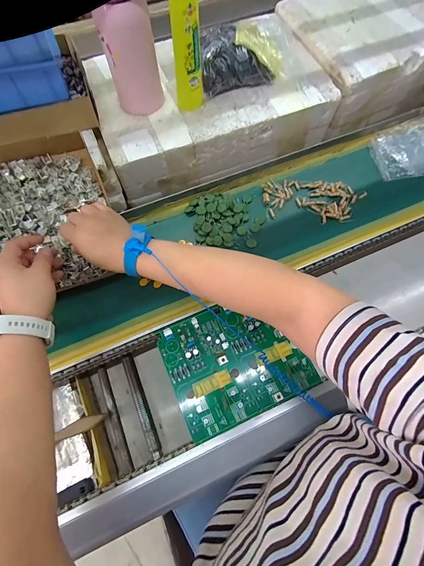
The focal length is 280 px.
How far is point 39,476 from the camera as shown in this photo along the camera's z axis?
0.257 meters

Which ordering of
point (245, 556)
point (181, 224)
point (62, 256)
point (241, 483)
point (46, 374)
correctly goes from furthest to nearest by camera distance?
point (181, 224) > point (62, 256) > point (241, 483) > point (46, 374) > point (245, 556)

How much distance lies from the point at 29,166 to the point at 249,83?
0.406 meters

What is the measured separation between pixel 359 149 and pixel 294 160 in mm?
136

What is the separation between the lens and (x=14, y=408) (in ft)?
0.876

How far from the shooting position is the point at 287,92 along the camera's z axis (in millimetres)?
520

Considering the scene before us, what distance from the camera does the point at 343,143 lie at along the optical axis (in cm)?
55.1

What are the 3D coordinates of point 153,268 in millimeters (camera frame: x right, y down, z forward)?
(-73, -18, 346)

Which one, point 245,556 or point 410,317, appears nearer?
point 245,556

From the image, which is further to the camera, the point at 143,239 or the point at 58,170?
the point at 58,170

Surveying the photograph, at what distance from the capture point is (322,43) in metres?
0.558

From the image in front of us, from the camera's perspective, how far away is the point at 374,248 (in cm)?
51.6

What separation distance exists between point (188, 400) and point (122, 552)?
1.161 ft

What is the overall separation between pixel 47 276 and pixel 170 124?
0.341m

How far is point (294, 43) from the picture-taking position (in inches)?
21.61

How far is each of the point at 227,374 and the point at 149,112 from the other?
46.8 cm

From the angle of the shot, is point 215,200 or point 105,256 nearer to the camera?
point 105,256

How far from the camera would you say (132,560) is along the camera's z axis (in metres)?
0.484

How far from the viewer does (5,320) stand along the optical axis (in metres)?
0.283

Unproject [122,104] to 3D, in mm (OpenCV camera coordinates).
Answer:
(-161, -320, 500)

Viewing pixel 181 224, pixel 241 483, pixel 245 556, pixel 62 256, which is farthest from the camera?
pixel 181 224

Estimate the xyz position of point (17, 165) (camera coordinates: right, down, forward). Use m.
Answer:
(-0.292, -0.177, 0.419)

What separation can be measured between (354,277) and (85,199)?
514mm
